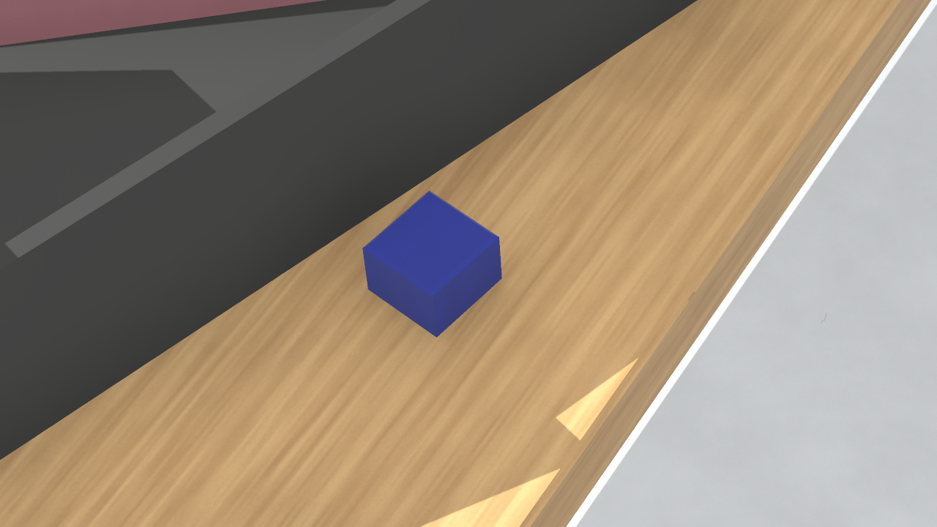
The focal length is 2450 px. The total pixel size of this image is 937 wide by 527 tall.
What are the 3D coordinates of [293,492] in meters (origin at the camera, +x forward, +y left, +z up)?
(0.707, 0.050, -0.066)

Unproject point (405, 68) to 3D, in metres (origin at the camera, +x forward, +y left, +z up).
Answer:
(0.736, 0.019, 0.059)

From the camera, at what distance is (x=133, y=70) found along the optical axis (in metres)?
0.81

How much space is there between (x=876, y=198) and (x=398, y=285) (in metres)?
0.87

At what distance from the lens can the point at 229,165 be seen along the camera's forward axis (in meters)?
0.71

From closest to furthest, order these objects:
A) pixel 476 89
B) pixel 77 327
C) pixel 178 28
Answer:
pixel 77 327, pixel 476 89, pixel 178 28

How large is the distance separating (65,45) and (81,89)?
0.02 m

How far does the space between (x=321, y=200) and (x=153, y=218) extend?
0.220ft

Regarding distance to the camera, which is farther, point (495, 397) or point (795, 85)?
point (795, 85)

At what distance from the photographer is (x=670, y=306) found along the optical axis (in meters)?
0.74

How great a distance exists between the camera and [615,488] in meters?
1.43

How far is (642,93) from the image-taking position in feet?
2.62

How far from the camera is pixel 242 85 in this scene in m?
0.81

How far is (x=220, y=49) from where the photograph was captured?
815mm

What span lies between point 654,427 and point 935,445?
16.4 cm

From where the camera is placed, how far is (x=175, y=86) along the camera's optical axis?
2.645 feet

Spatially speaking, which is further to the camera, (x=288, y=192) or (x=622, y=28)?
(x=622, y=28)
